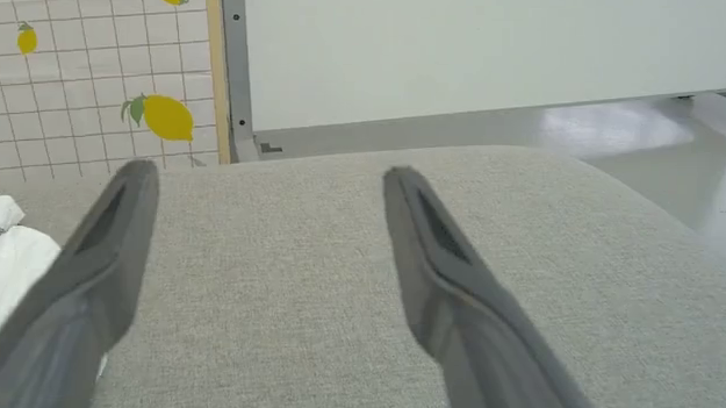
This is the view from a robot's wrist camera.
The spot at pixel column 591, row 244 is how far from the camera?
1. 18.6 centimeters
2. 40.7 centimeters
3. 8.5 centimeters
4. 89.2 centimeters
2.
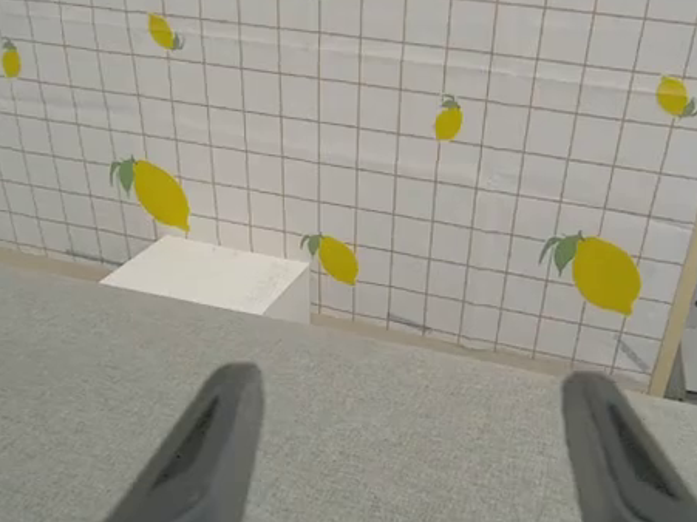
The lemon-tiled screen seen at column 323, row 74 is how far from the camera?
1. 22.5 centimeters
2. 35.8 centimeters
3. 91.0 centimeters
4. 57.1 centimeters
3.
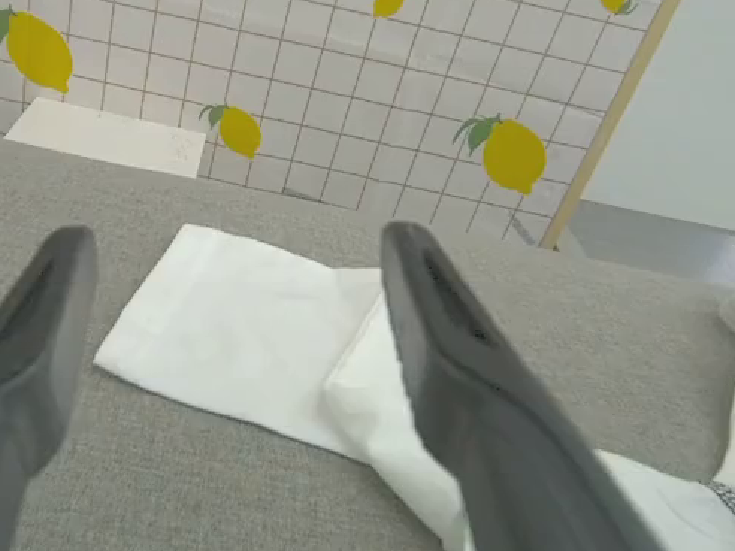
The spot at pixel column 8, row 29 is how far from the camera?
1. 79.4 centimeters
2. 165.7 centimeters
1.
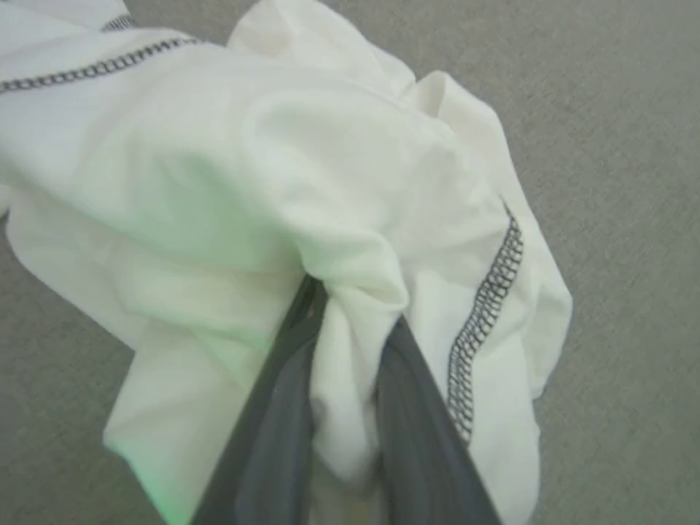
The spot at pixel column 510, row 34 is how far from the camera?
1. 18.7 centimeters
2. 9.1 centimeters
1.
